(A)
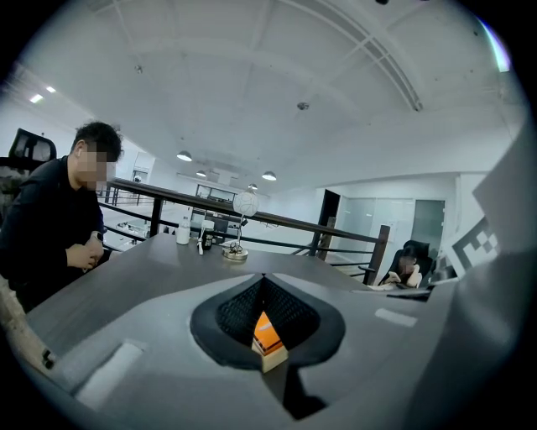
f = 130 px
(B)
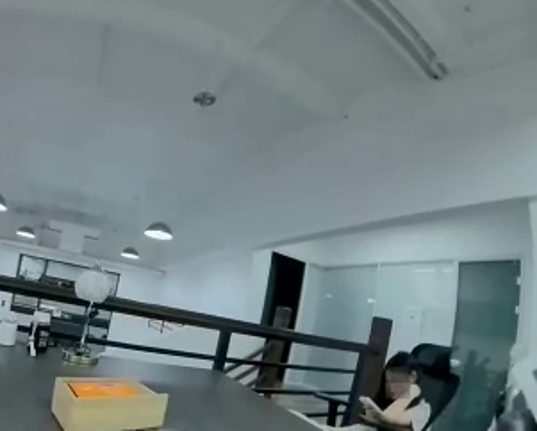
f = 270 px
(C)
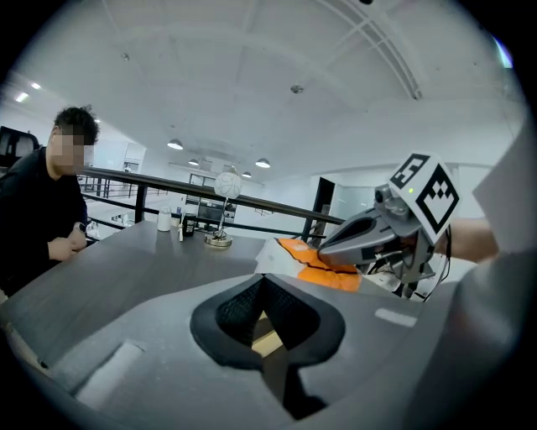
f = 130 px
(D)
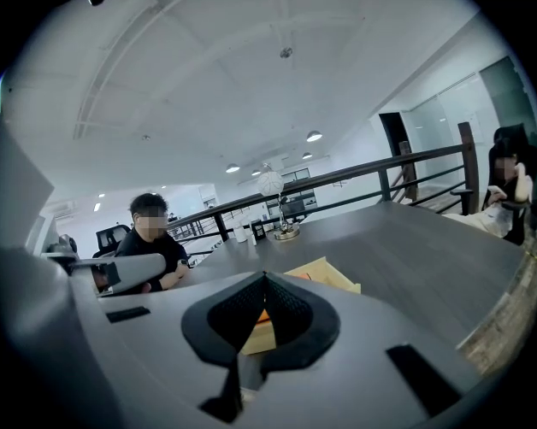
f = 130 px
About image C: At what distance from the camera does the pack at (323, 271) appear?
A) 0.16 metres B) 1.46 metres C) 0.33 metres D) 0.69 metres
A) 0.16 metres
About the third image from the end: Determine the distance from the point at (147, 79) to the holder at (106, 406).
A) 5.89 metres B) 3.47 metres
B) 3.47 metres
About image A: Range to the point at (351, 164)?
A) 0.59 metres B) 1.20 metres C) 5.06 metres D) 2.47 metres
D) 2.47 metres
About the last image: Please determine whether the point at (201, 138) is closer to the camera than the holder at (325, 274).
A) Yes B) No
B) No
